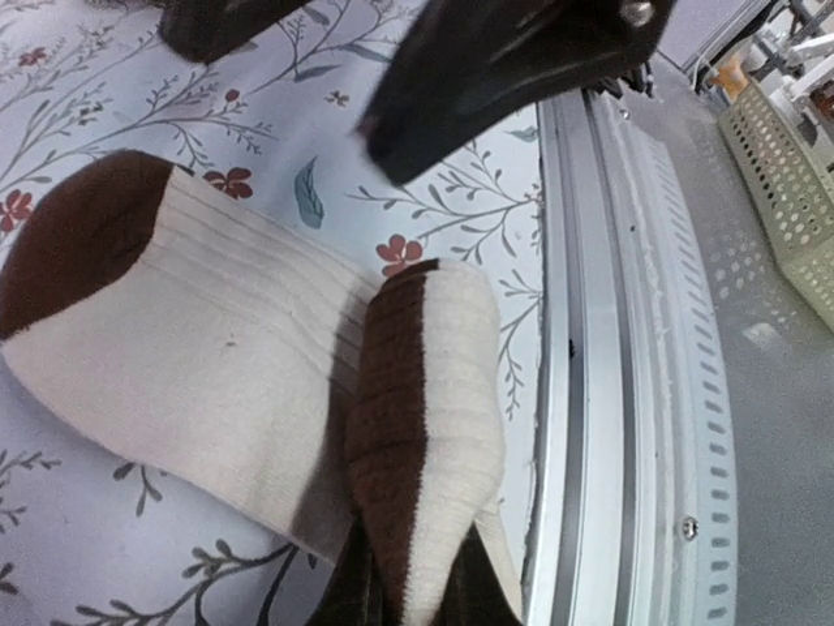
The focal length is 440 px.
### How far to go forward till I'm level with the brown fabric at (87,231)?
2.5 cm forward.

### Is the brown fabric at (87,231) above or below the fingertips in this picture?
In the picture, the brown fabric at (87,231) is above the fingertips.

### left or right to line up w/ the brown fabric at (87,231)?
It's left for the brown fabric at (87,231).

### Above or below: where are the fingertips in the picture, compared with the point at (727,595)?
The fingertips appear above the point at (727,595) in the picture.

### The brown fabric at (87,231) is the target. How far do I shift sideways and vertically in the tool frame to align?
Shift 8.0 cm left and 6.6 cm up.

